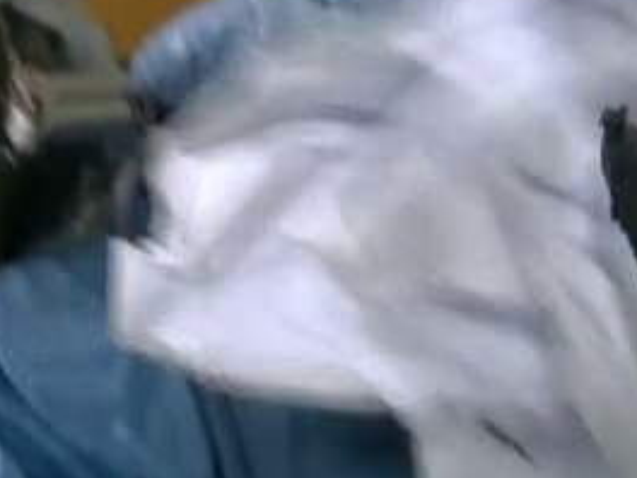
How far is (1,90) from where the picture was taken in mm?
169

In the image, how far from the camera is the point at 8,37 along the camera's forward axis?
0.577 feet

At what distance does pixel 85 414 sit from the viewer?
0.707 feet

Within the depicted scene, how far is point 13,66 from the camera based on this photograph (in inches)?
6.73
